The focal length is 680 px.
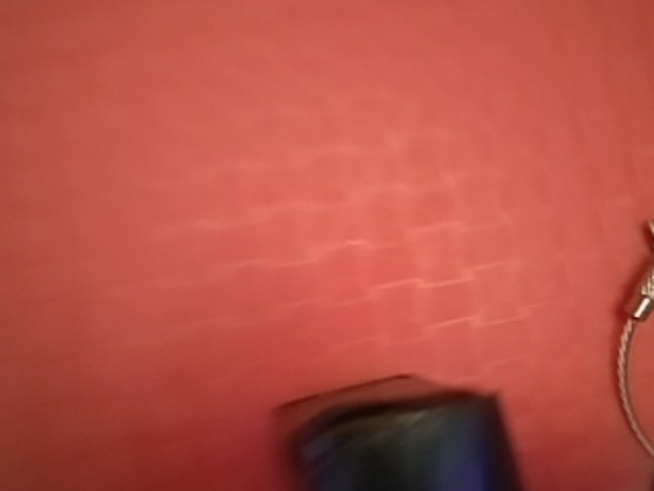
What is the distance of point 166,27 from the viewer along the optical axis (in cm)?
12.8

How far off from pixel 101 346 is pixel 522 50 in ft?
0.32

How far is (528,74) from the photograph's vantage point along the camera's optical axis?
0.13m

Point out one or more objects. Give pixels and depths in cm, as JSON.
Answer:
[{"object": "orange tray", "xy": [170, 127], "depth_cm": 12.7}]

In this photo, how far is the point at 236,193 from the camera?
0.414 ft

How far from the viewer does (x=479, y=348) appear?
0.13 metres

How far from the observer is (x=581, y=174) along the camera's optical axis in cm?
13.1

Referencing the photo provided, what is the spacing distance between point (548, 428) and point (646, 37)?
81 mm

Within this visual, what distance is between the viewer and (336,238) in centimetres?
12.7

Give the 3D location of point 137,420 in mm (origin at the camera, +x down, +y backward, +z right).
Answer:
(31, -121, -34)

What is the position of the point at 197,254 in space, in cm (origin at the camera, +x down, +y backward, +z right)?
(0.2, -12.5, -2.4)

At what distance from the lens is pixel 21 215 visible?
12.5 cm

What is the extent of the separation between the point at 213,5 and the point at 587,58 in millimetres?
73

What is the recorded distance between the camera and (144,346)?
0.12 m
